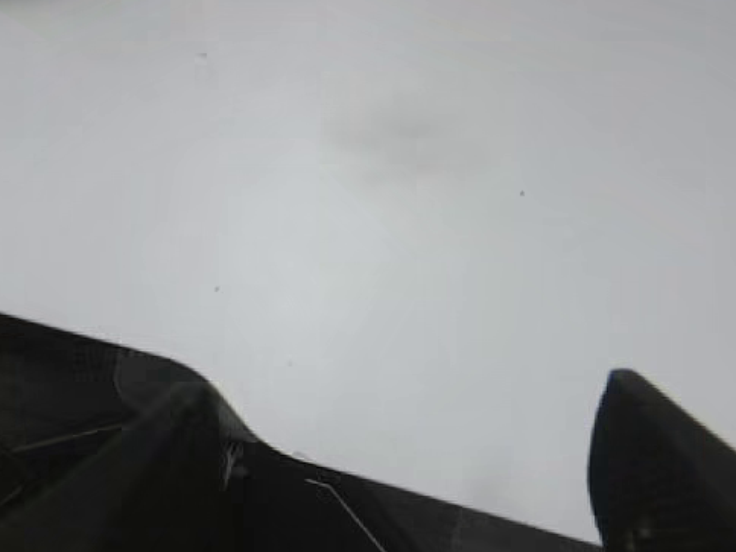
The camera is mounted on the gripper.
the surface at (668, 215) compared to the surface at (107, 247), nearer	The surface at (668, 215).
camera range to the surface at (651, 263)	271 millimetres.
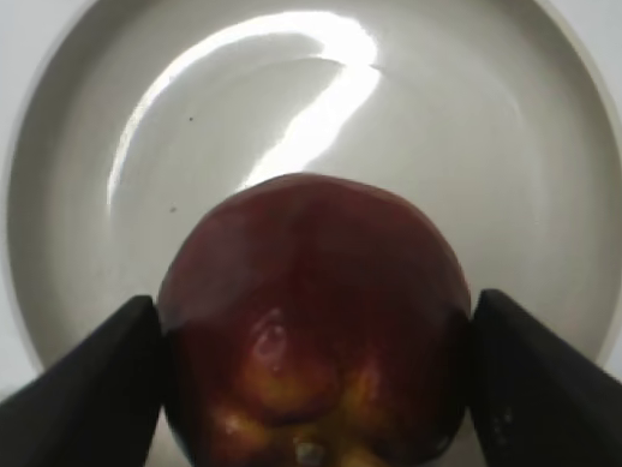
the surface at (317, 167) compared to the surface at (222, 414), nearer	The surface at (222, 414).
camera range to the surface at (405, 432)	97 millimetres.
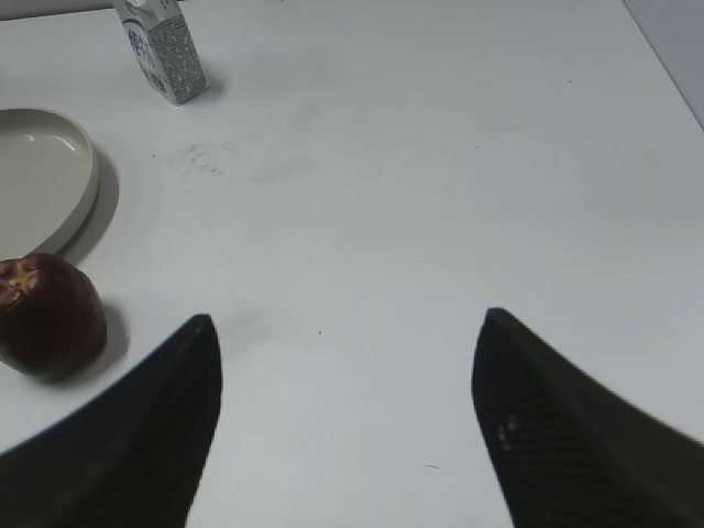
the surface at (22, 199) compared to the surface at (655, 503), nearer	The surface at (655, 503).
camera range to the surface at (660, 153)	418 millimetres.
